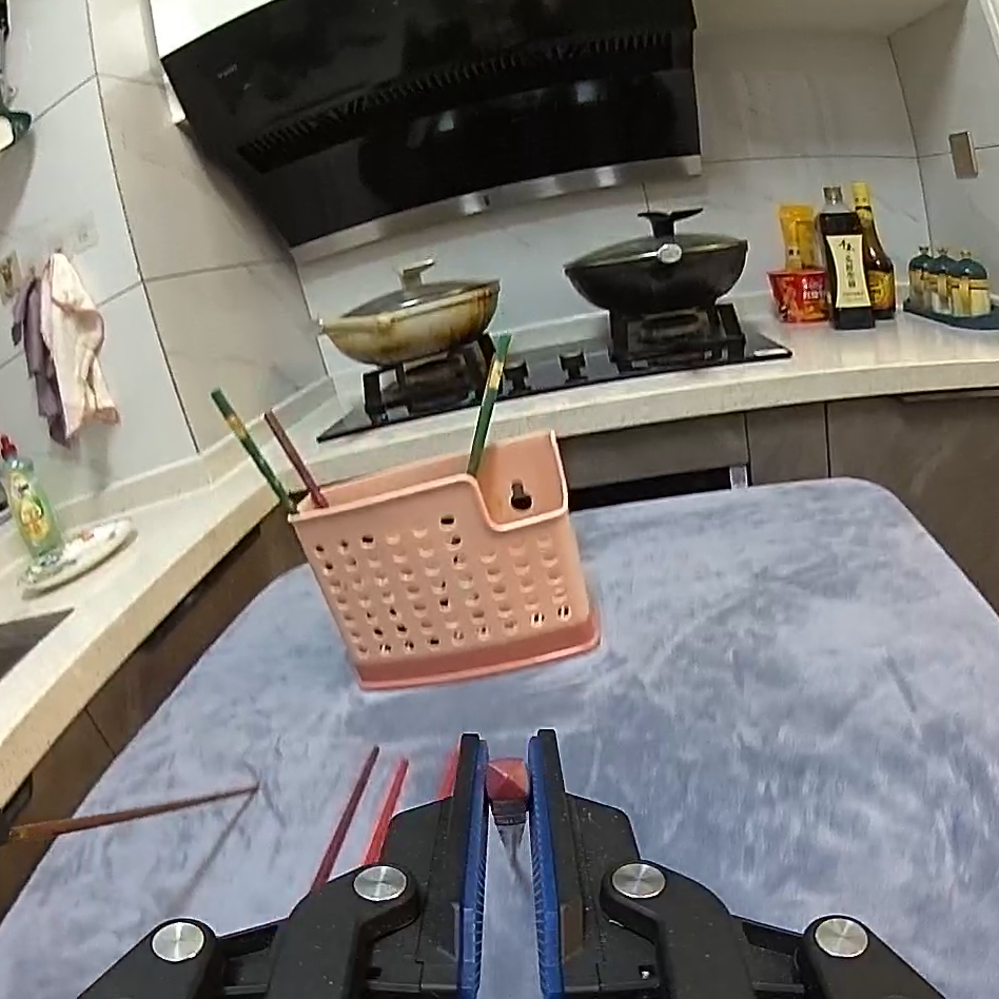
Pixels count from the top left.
<question>Which way, up or down in the image, would the green chopstick at (x=492, y=388) have to slide to end up at the blue-grey cloth at (x=814, y=725)?</question>
<answer>down</answer>
<question>To bring the pink perforated plastic utensil caddy at (x=445, y=573) to the blue-grey cloth at (x=814, y=725), is the motion to the right or to the left in the image?</question>
<answer>right</answer>
<question>To get to the green chopstick at (x=492, y=388) in this view, which way must the blue-grey cloth at (x=814, y=725) slide, left or right?</question>
<answer>left</answer>
